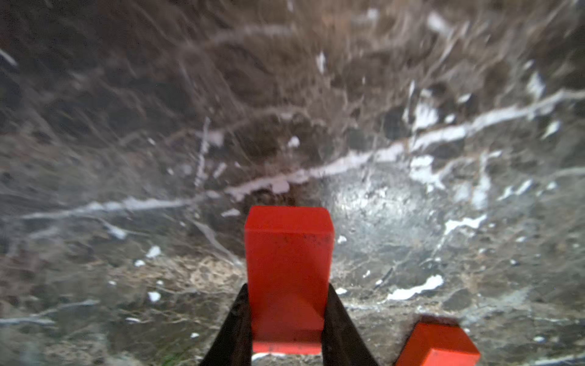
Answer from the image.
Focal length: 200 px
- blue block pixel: Not in frame
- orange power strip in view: No
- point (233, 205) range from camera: 0.100 meters
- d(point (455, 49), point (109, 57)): 0.132 meters
